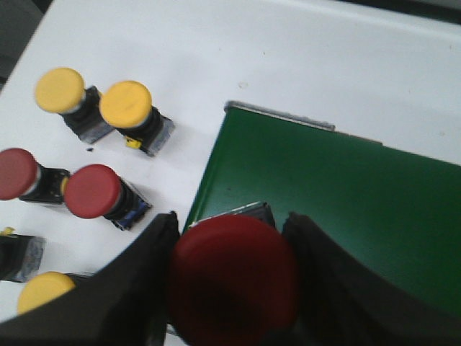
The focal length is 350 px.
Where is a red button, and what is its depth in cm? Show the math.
Location: (94, 189)
Edge pixels: (72, 211), (112, 171)
Apparent size = sqrt((112 - 72)**2 + (211 - 171)**2) = 57 px
Actual size ~ 3.7 cm
Distance = focal length * actual size / apparent size = 350 * 3.7 / 57 = 22.7 cm
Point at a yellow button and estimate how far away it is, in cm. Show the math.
Location: (125, 106)
Edge pixels: (100, 104), (151, 104)
Apparent size = 151 - 100 = 51 px
Actual size ~ 3.7 cm
Distance = focal length * actual size / apparent size = 350 * 3.7 / 51 = 25.4 cm
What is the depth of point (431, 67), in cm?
32.8
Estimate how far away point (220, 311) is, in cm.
9.5
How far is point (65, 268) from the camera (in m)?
0.300
